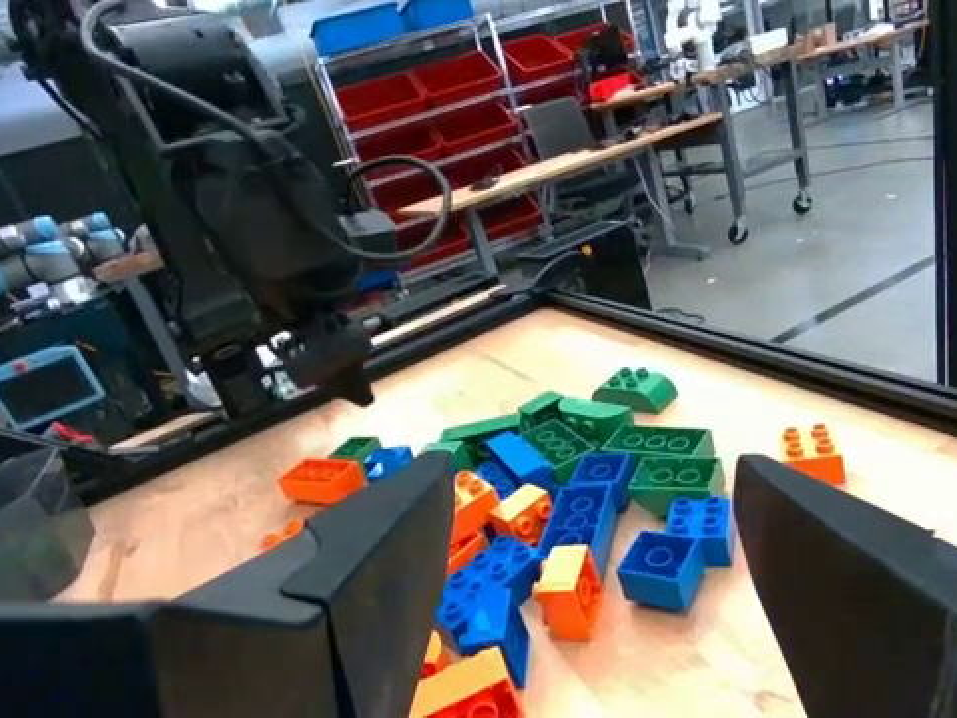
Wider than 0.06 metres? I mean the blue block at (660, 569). no
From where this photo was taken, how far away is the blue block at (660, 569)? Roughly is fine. around 0.31 metres
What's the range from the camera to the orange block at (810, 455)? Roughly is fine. around 0.36 metres
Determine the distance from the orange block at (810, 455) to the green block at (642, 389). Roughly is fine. around 0.16 metres
